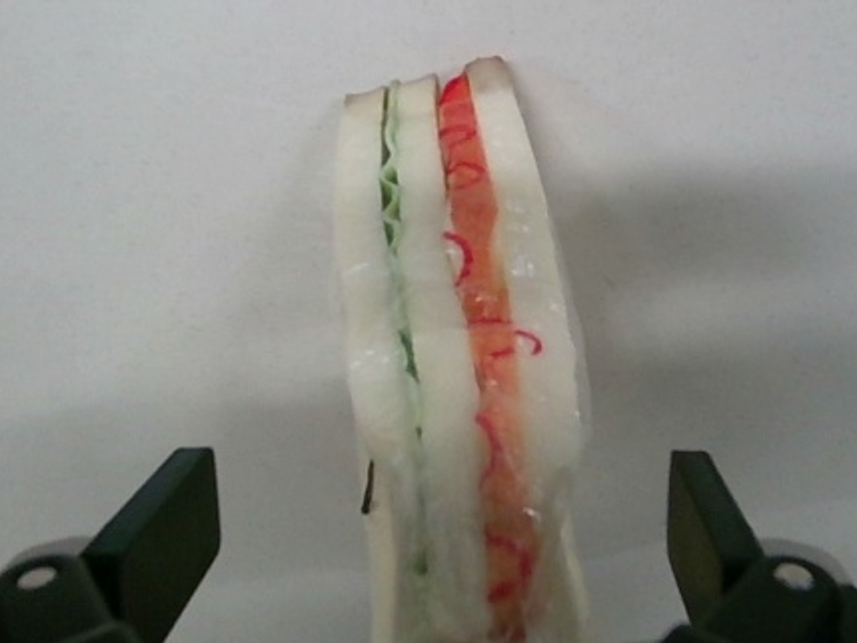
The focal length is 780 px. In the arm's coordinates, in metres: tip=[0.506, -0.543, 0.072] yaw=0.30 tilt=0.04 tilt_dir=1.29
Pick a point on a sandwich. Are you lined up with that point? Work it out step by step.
Sandwich: pixel (462, 384)
Spot straight below the gripper: (449, 462)
Offset right in the picture ~ 0.003 m
Offset up in the picture ~ 0.019 m
Picture right, in the arm's axes = (cos(yaw), sin(yaw)) = (cos(0.30), sin(0.30)) = (0.955, 0.296)
Picture up, in the arm's axes = (-sin(yaw), cos(yaw)) = (-0.296, 0.955)
Move = offset right * picture right + offset up * picture up = 0.003 * (0.955, 0.296) + 0.019 * (-0.296, 0.955) = (-0.003, 0.019) m
Goal = tip + move = (0.506, -0.543) + (-0.003, 0.019) = (0.503, -0.524) m
Distance to move = sqrt((-0.003)**2 + 0.019**2) = 0.019 m
Lined up (within 0.02 m)? 0.019 < 0.02, so yes
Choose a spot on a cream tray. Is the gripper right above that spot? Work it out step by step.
Cream tray: pixel (822, 24)
Spot straight below the gripper: (449, 462)
Offset right in the picture ~ 0.104 m
Offset up in the picture ~ 0.096 m
Picture right, in the arm's axes = (cos(yaw), sin(yaw)) = (cos(0.30), sin(0.30)) = (0.955, 0.296)
Picture up, in the arm's axes = (-sin(yaw), cos(yaw)) = (-0.296, 0.955)
Move = offset right * picture right + offset up * picture up = 0.104 * (0.955, 0.296) + 0.096 * (-0.296, 0.955) = (0.071, 0.122) m
Goal = tip + move = (0.506, -0.543) + (0.071, 0.122) = (0.577, -0.421) m
Distance to move = sqrt(0.071**2 + 0.122**2) = 0.141 m
Lined up (within 0.02 m)? 0.141 >= 0.02, so no
